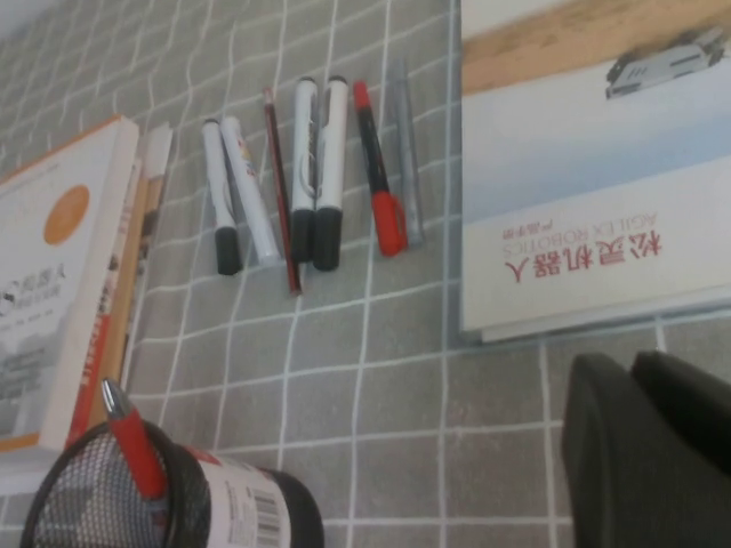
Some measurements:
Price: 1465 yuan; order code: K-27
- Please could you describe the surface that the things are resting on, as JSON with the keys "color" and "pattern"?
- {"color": "grey", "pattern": "grid of light lines"}
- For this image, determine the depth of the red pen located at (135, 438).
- ~26.7 centimeters
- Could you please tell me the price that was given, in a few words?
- 1465 yuan
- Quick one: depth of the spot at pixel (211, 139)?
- ~50.3 centimeters
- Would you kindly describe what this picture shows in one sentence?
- Several pens and markers lie in a loose row between books and a booklet with Chinese text, with a black mesh container holding a red pen in the foreground.
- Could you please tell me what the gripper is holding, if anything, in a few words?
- Nothing that can be seen
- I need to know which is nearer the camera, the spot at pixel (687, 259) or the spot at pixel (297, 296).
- the spot at pixel (687, 259)
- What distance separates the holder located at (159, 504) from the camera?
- ~27.6 centimeters
